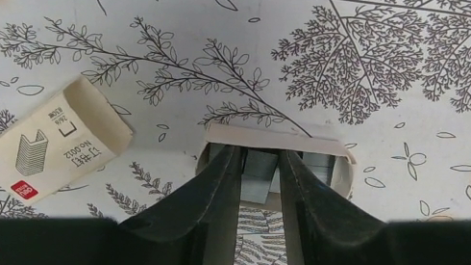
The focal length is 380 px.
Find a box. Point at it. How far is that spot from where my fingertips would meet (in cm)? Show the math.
Where the fingertips would meet: pixel (260, 154), depth ≈ 14.9 cm
Box: pixel (50, 139), depth ≈ 13.7 cm
Forward = object depth - fingertip depth = 13.7 - 14.9 = -1.2 cm
Right of the fingertips ≈ -7.7 cm
Down from the fingertips ≈ -0.7 cm
Distance = √(forward² + right² + down²) = √((-1.2)² + (-7.7)² + (-0.7)²) = 7.8 cm
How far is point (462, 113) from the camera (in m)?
0.14
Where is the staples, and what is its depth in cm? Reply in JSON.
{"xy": [261, 180], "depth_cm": 16.4}
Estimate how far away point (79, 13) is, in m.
0.13
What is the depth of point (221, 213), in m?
0.08
